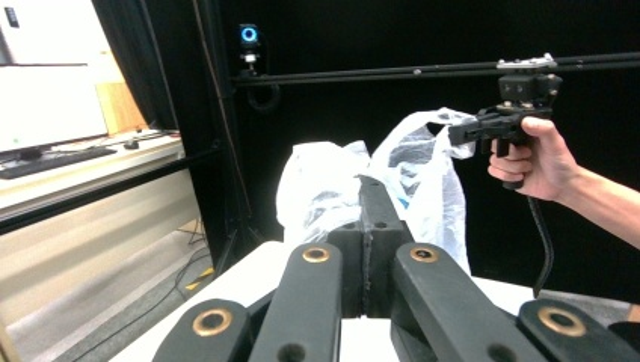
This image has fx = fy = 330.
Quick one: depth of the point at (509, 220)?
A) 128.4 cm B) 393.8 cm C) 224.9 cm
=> A
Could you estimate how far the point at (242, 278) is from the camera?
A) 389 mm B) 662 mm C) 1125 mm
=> B
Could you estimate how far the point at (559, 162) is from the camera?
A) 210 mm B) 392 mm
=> B
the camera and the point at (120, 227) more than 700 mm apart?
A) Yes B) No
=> A
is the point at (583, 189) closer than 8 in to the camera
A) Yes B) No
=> B
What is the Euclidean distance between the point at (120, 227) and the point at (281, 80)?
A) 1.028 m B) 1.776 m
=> A
